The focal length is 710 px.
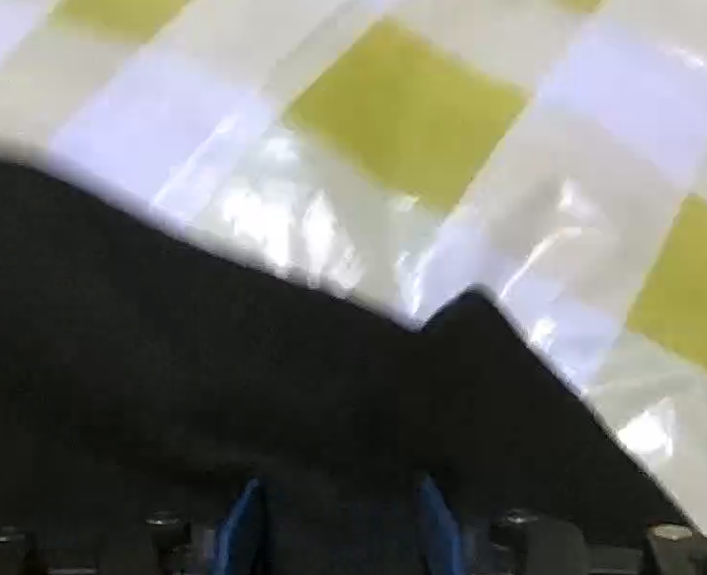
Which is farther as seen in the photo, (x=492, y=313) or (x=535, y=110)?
(x=535, y=110)

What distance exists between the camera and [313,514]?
132 millimetres

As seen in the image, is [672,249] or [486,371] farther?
[672,249]

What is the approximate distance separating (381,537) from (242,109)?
0.430 feet

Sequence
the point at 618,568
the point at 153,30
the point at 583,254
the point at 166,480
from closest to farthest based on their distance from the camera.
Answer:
1. the point at 618,568
2. the point at 166,480
3. the point at 583,254
4. the point at 153,30

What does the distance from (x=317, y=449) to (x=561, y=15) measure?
175 millimetres

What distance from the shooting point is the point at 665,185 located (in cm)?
19.5

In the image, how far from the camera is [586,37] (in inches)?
8.80

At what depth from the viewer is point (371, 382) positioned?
0.141 metres

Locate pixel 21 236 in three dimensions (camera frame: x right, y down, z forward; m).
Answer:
(-0.077, -0.013, 0.153)

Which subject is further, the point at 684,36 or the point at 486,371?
the point at 684,36

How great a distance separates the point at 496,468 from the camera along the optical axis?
13.1cm

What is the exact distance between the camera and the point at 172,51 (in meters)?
0.218

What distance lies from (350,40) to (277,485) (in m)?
0.145

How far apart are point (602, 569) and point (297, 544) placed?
0.213 ft

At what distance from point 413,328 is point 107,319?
6.4cm

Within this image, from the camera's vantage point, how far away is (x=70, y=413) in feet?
0.452

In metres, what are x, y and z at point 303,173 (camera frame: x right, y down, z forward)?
(-0.014, -0.031, 0.195)

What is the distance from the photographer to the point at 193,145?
200mm

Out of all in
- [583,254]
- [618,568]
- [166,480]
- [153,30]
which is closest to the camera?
[618,568]

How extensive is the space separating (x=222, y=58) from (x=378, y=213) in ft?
0.248

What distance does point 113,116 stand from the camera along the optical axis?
0.208m

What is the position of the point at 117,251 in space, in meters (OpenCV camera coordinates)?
(-0.053, -0.008, 0.154)
